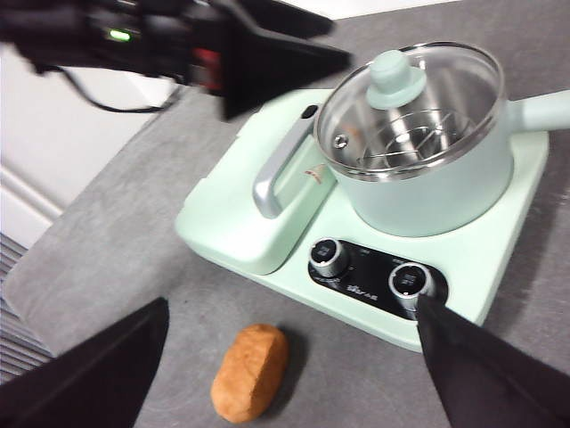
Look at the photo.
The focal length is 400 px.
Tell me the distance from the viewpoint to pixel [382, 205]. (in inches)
approximately 13.5 inches
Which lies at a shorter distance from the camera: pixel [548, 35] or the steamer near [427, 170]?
the steamer near [427, 170]
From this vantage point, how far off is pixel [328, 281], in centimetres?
approximately 37.3 centimetres
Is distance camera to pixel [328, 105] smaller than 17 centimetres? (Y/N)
N
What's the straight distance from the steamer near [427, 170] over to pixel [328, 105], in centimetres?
approximately 13.4 centimetres
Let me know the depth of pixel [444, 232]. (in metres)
approximately 0.353 metres
